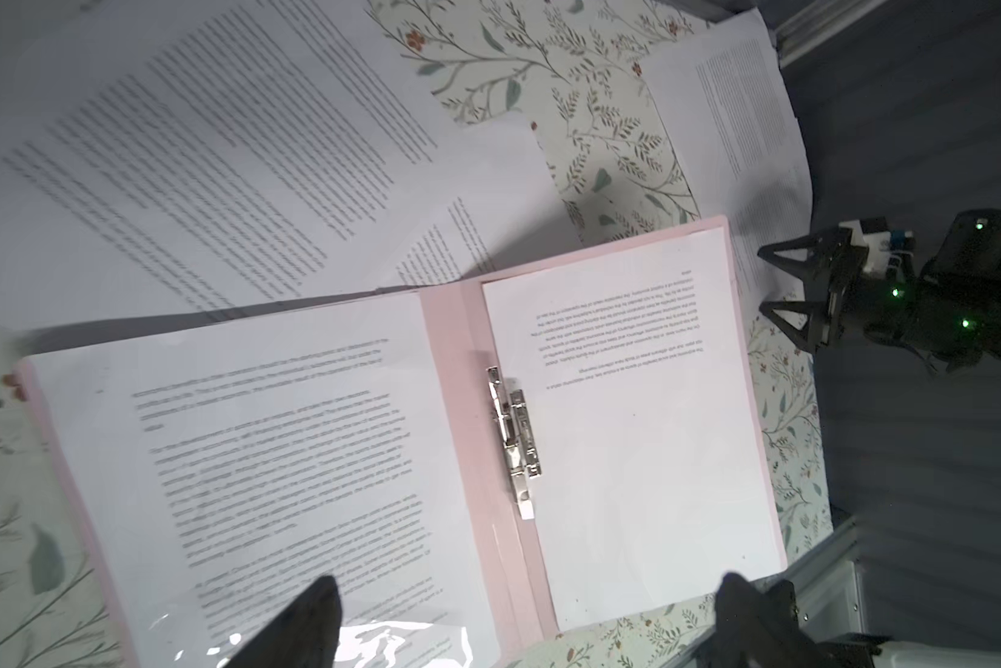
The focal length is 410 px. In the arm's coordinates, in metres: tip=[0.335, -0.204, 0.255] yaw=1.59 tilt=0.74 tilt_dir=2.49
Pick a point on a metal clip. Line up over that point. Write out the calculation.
Metal clip: at (512, 418)
Where the gripper would land: (361, 465)
Error right in the image ≈ 0.124 m
Error up in the image ≈ 0.030 m
Image right, in the arm's axes = (cos(yaw), sin(yaw)) = (cos(1.59), sin(1.59)) = (-0.019, 1.000)
Image up, in the arm's axes = (-sin(yaw), cos(yaw)) = (-1.000, -0.019)
Move = error right × image right + error up × image up = 0.124 × (-0.019, 1.000) + 0.030 × (-1.000, -0.019) = (-0.032, 0.123) m
Target = tip + move = (0.335, -0.204) + (-0.032, 0.123) = (0.303, -0.081) m
Length of the move = √((-0.032)² + 0.123²) = 0.127 m
Already lined up (within 0.02 m)? 0.127 ≥ 0.02, so no
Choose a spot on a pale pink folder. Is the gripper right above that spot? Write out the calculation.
Pale pink folder: at (516, 587)
Where the gripper would land: (361, 465)
Error right in the image ≈ 0.133 m
Error up in the image ≈ -0.111 m
Image right, in the arm's axes = (cos(yaw), sin(yaw)) = (cos(1.59), sin(1.59)) = (-0.019, 1.000)
Image up, in the arm's axes = (-sin(yaw), cos(yaw)) = (-1.000, -0.019)
Move = error right × image right + error up × image up = 0.133 × (-0.019, 1.000) + (-0.111) × (-1.000, -0.019) = (0.108, 0.135) m
Target = tip + move = (0.335, -0.204) + (0.108, 0.135) = (0.443, -0.069) m
Length of the move = √(0.108² + 0.135²) = 0.173 m
Lined up (within 0.02 m)? 0.173 ≥ 0.02, so no
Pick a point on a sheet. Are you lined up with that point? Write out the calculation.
Sheet: at (617, 332)
Where the gripper would land: (361, 465)
Error right in the image ≈ 0.202 m
Error up in the image ≈ 0.100 m
Image right, in the arm's axes = (cos(yaw), sin(yaw)) = (cos(1.59), sin(1.59)) = (-0.019, 1.000)
Image up, in the arm's axes = (-sin(yaw), cos(yaw)) = (-1.000, -0.019)
Move = error right × image right + error up × image up = 0.202 × (-0.019, 1.000) + 0.100 × (-1.000, -0.019) = (-0.104, 0.200) m
Target = tip + move = (0.335, -0.204) + (-0.104, 0.200) = (0.231, -0.004) m
Length of the move = √((-0.104)² + 0.200²) = 0.225 m
Lined up (within 0.02 m)? 0.225 ≥ 0.02, so no
